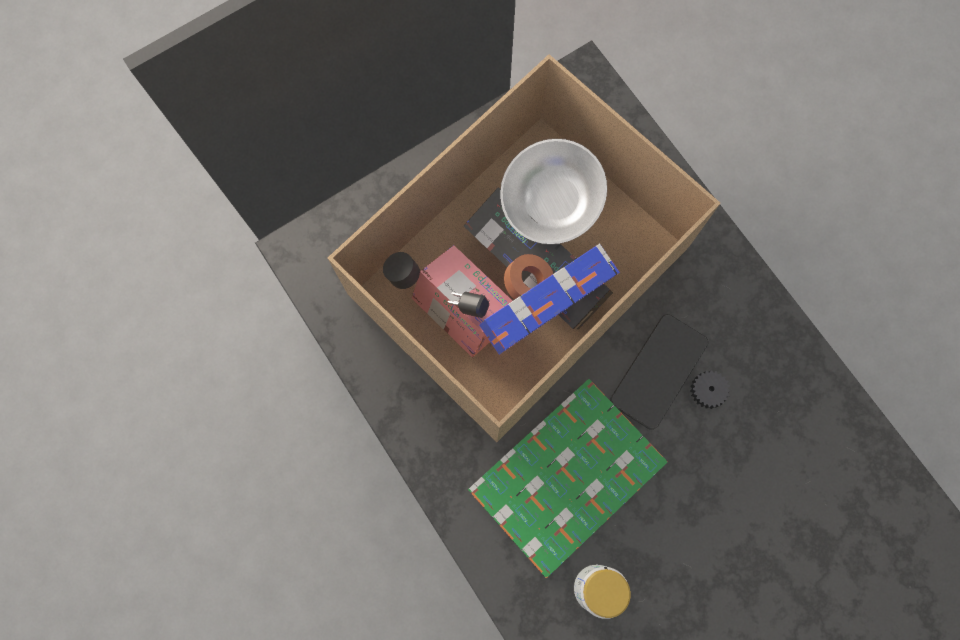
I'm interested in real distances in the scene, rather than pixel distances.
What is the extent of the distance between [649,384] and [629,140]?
0.334 meters

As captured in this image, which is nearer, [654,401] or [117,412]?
[654,401]

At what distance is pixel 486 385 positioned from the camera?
1183 millimetres

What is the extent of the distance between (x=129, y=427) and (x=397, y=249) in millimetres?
1201

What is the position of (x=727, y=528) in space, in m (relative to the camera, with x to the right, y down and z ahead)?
(0.333, 0.280, 1.138)

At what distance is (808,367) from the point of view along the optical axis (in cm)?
119.2

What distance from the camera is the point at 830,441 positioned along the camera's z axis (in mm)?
1166

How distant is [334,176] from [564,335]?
0.720 metres

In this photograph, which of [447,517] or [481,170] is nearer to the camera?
[447,517]

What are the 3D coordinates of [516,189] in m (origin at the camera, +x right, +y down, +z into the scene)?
(0.049, -0.177, 1.148)

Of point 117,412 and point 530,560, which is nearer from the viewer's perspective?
point 530,560

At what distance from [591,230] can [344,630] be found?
4.015 feet

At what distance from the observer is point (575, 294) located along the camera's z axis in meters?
1.073

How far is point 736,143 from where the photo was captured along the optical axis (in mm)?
2272

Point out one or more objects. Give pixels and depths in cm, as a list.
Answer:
- gear (715, 387): 116.8 cm
- box (548, 298): 106.5 cm

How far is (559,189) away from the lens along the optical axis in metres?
1.150

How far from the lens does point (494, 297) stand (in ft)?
3.725

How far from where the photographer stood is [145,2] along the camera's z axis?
238.1 cm
